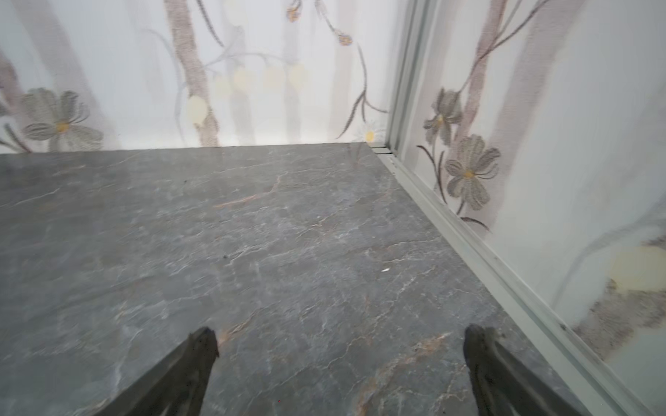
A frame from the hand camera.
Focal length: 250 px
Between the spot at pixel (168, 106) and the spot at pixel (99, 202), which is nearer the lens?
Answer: Between the spot at pixel (99, 202) and the spot at pixel (168, 106), the one more in the foreground is the spot at pixel (99, 202).
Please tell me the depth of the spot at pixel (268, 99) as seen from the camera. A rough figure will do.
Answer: Along the camera's viewing axis, the spot at pixel (268, 99) is 19 inches out.
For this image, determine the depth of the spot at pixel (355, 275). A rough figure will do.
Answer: Looking through the camera, the spot at pixel (355, 275) is about 10 inches away.
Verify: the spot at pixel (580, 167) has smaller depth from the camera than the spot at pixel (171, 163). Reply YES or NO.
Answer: YES
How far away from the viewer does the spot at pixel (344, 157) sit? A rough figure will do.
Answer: From where the picture was taken, the spot at pixel (344, 157) is about 18 inches away.
